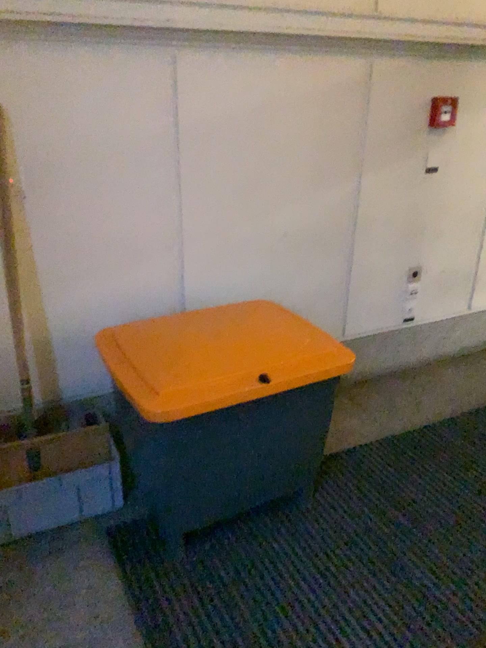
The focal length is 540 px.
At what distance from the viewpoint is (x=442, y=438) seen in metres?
2.58

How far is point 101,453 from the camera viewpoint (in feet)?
6.91

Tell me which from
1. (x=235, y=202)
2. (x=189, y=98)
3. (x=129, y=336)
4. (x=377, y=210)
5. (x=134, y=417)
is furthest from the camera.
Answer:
(x=377, y=210)

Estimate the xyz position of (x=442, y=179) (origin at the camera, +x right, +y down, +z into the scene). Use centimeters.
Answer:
(105, -72, 281)

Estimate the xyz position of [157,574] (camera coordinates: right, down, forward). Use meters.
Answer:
(-0.29, 0.88, 1.83)

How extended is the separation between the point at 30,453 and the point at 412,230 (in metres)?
2.12

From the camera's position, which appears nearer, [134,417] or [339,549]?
[134,417]

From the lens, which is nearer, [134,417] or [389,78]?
[134,417]

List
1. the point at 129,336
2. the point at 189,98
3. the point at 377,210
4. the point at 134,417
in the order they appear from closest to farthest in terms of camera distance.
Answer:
the point at 134,417, the point at 129,336, the point at 189,98, the point at 377,210

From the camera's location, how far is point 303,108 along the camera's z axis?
7.54 feet

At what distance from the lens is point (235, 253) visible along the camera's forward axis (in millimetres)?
2402

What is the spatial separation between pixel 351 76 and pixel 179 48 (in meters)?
0.80

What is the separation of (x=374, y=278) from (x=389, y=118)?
2.61ft

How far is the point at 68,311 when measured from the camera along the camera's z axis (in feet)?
7.07

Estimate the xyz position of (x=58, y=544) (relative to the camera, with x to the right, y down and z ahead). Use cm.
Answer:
(-66, 82, 194)

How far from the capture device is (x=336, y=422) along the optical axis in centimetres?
268

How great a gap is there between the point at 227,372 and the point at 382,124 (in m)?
1.51

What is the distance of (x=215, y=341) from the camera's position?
6.13 feet

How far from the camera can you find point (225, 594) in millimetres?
1765

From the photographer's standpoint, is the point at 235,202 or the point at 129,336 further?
the point at 235,202

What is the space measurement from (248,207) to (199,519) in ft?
4.22

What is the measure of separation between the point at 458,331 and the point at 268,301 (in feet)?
4.58

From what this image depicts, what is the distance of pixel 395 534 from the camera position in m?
2.03
